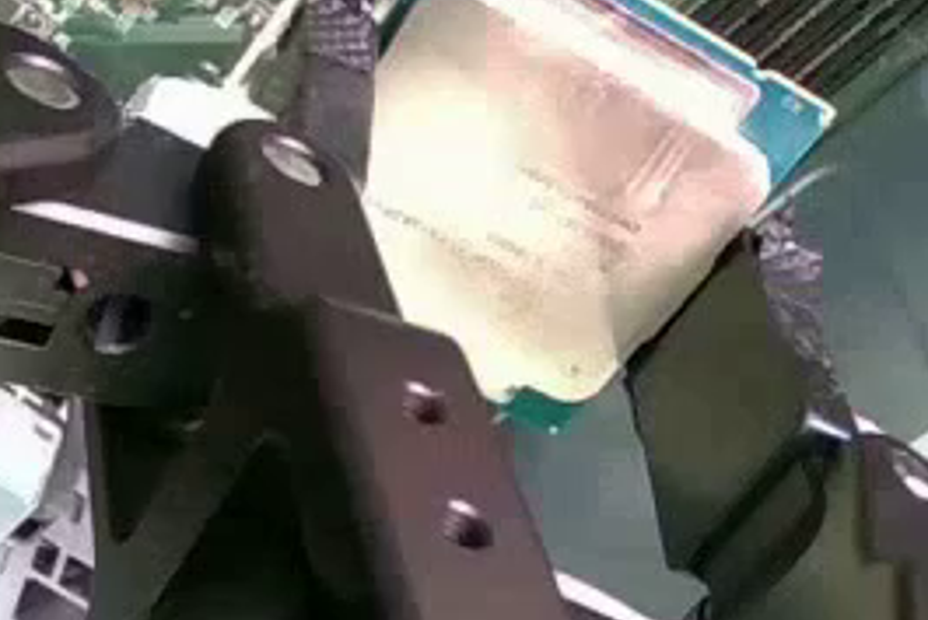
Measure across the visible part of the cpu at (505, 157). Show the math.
Physical size ≈ 4.2 cm
Endpoints: (371, 75), (703, 277)
Size in pixels = √((703 − 371)² + (277 − 75)²) = 389 px
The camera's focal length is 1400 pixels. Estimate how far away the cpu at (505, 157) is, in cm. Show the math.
Depth = focal length × physical size ÷ size in pixels = 1400 × 4.2 ÷ 389 = 15.1 cm
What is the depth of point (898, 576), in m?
0.100
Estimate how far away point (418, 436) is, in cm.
8.3
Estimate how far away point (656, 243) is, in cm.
14.8
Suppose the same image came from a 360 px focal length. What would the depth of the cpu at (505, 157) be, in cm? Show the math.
Depth = focal length × physical size ÷ size in pixels = 360 × 4.2 ÷ 389 = 3.9 cm
